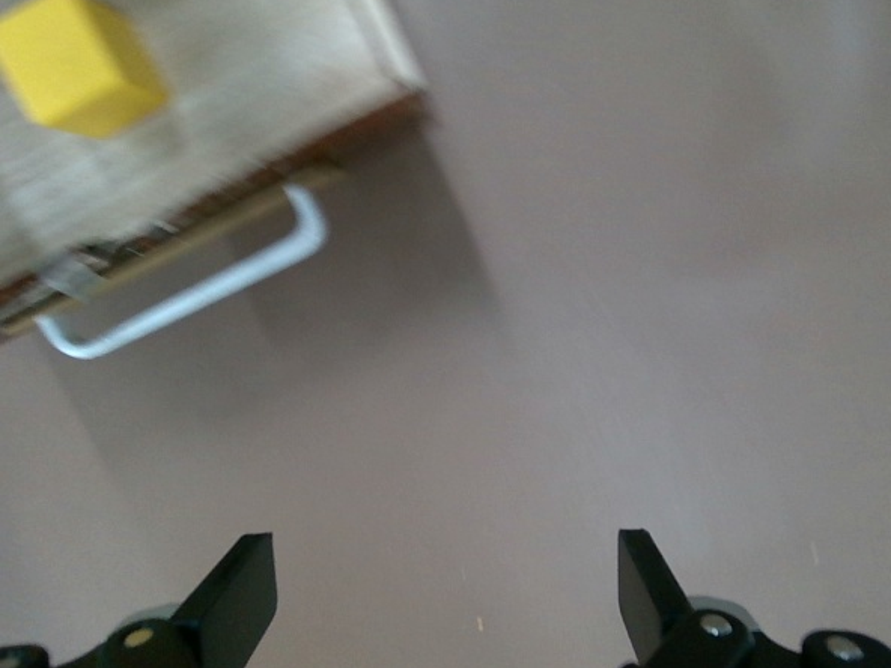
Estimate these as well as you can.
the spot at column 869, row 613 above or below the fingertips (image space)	below
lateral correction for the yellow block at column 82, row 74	left
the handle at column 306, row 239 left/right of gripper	left
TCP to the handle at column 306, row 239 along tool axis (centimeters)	16.6
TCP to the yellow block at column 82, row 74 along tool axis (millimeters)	138
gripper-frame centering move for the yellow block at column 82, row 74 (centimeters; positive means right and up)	[-18.4, 16.9]
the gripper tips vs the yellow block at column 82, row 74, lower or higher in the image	lower
